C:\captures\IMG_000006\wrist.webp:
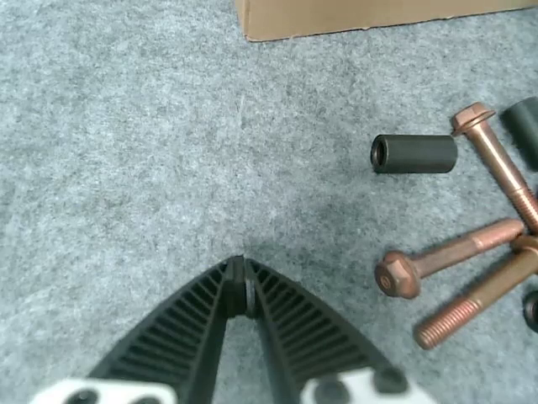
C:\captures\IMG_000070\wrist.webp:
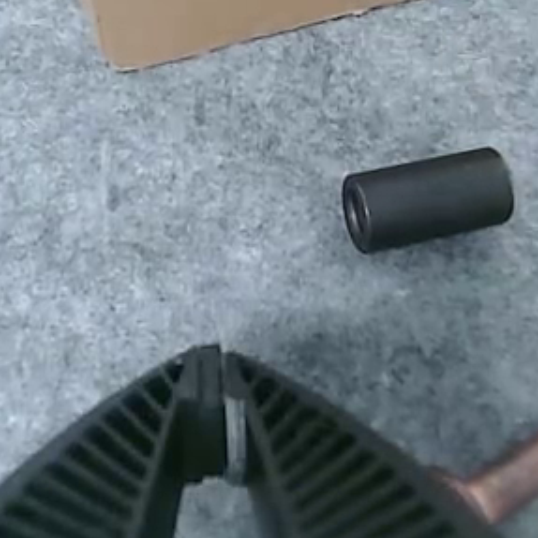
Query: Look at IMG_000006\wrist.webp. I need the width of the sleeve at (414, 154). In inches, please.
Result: Approximately 0.7 inches
